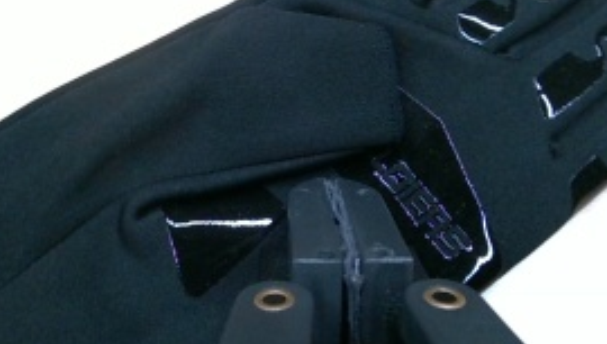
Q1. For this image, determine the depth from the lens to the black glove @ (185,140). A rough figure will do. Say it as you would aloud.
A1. eleven centimetres

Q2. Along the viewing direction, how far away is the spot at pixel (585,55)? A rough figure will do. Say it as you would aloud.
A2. twelve centimetres

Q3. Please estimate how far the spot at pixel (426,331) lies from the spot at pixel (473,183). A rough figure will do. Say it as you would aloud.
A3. five centimetres

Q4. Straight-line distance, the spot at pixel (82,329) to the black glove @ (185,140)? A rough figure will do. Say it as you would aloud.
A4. five centimetres

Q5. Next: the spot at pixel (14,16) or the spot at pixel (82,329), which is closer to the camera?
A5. the spot at pixel (82,329)

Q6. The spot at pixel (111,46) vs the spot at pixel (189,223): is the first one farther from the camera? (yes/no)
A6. yes

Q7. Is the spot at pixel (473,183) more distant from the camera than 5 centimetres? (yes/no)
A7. yes

